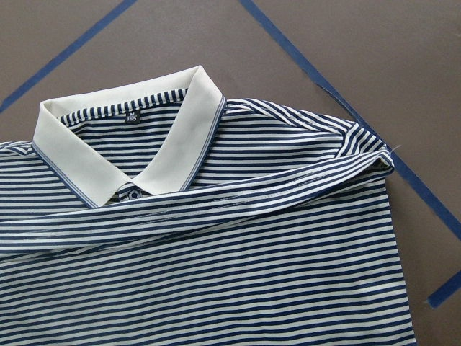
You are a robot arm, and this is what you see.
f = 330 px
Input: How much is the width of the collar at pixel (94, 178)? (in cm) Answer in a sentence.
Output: To grasp the collar at pixel (94, 178), the gripper must open about 10.5 cm.
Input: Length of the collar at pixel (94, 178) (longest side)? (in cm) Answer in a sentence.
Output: The physical length of the collar at pixel (94, 178) comes to roughly 16.9 cm.
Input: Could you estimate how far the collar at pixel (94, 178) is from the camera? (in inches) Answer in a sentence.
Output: Measured from the camera, the collar at pixel (94, 178) is 12.3 in away.
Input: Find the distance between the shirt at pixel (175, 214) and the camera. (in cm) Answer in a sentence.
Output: Seen from the camera, the shirt at pixel (175, 214) lies at a depth of 29.5 cm.
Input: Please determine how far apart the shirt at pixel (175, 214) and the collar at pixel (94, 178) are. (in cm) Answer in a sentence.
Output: The direct distance between the shirt at pixel (175, 214) and the collar at pixel (94, 178) works out to 8.7 cm.
